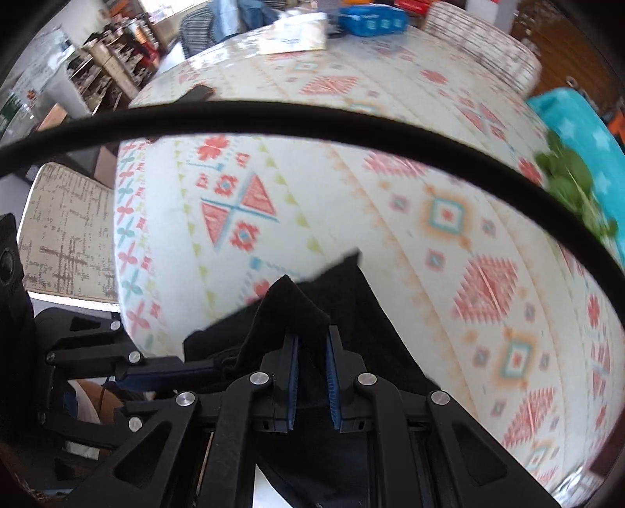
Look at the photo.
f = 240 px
In camera coordinates, pixel (194, 276) has a depth of 8.4 inches.
Measured from the camera, pixel (143, 337) sits behind pixel (478, 375) by 1.8 inches.
As far as I can tell, pixel (456, 305) is 7.0 inches from the camera.
The camera is separated from pixel (479, 401) by 5.9 inches.
